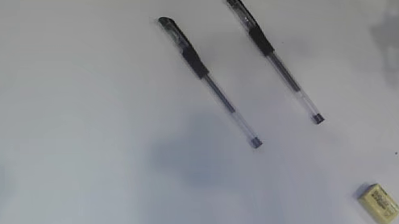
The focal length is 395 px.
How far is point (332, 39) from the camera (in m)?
0.409
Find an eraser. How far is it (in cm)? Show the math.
Pixel: (380, 204)
Opposite edges: (366, 190), (392, 219)
Apparent span = sqrt((392 - 366)^2 + (219 - 190)^2) = 39 px
Real span: about 3.5 cm
Depth = focal length * real span / apparent span = 395 * 3.5 / 39 = 35.4 cm
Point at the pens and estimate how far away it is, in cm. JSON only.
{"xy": [211, 80], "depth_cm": 37.1}
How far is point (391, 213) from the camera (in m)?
0.365
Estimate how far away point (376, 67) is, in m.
0.411
